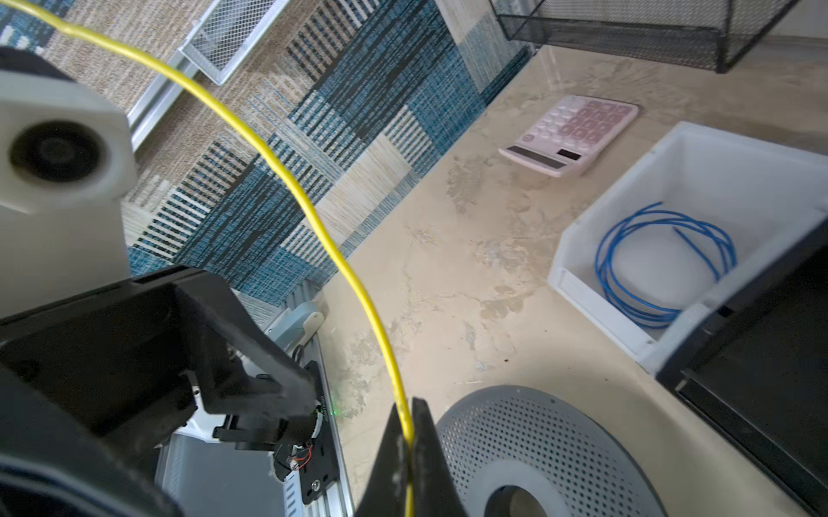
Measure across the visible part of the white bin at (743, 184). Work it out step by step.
Actual size: about 12.7 cm
Opposite edges: (636, 163), (746, 283)
Size in the image = sqrt((746 - 636)^2 + (283 - 163)^2) = 163 px
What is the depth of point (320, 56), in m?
0.494
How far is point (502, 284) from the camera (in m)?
0.398
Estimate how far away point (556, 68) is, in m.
0.520
